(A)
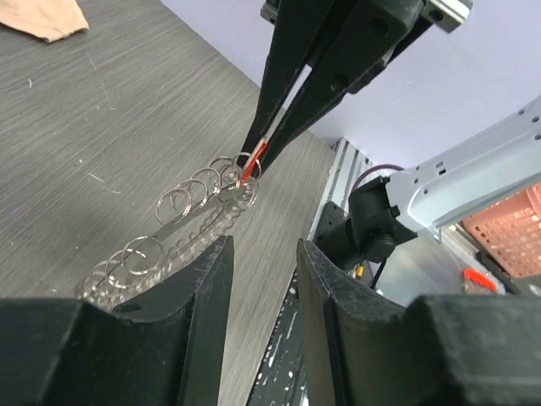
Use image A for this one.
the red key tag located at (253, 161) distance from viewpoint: 7.2 inches
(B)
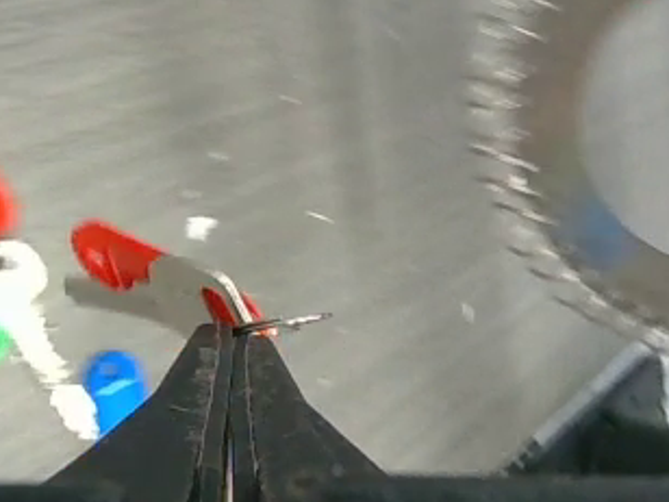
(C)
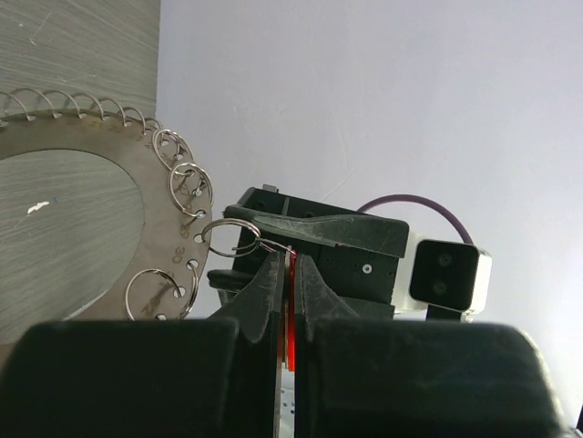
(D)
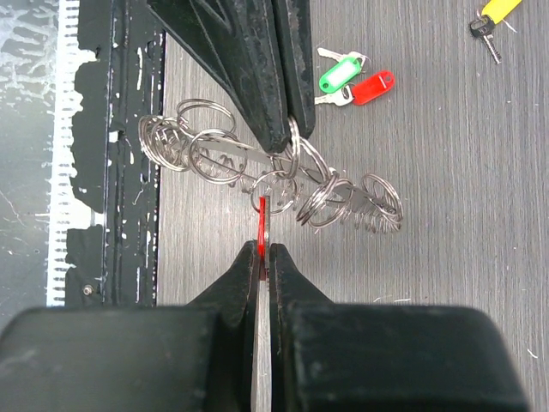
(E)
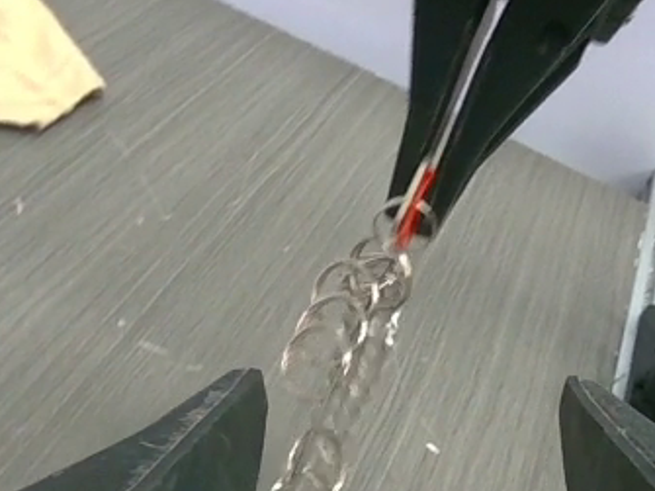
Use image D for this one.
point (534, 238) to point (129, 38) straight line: 19.4 inches
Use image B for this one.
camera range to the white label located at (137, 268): 6.6 inches
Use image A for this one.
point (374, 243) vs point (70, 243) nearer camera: Point (70, 243)
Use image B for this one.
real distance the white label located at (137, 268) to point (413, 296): 10.1 inches
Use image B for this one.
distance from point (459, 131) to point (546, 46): 6.4 inches
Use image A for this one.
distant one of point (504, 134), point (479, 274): Point (479, 274)
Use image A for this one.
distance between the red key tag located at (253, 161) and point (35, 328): 6.1 inches
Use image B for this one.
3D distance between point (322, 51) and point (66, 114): 5.0 inches
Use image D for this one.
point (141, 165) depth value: 15.0 inches
